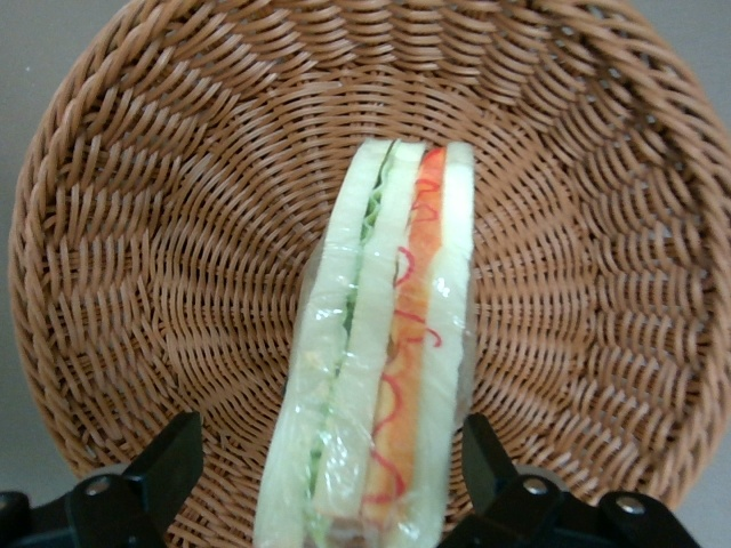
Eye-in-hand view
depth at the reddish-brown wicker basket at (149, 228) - 22 cm
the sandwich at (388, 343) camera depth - 13 cm
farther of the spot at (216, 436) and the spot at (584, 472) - the spot at (216, 436)
